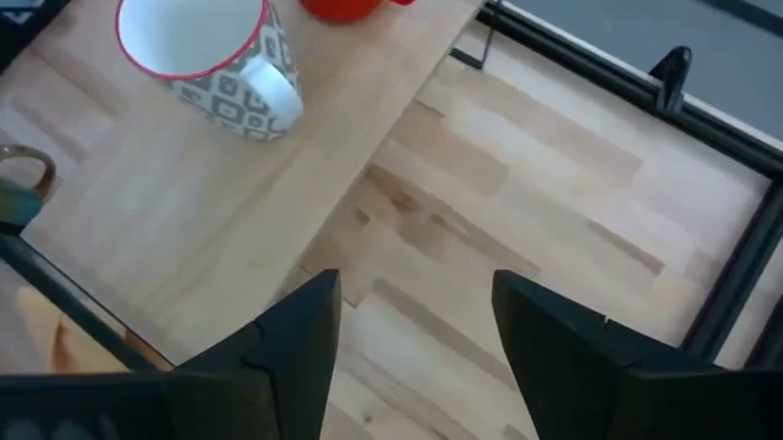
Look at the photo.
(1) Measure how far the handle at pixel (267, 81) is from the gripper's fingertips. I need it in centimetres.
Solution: Approximately 16.0 cm.
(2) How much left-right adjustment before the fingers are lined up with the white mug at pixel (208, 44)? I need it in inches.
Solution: Best guess: 4.2 in left.
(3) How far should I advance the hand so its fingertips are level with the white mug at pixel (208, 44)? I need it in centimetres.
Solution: 12.9 cm from the fingertips.
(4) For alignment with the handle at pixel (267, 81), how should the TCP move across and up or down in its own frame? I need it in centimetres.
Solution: Move the gripper 7.7 cm left and 5.1 cm up.
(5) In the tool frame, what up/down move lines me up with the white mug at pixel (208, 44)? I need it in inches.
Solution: Move the gripper 2.7 in up.
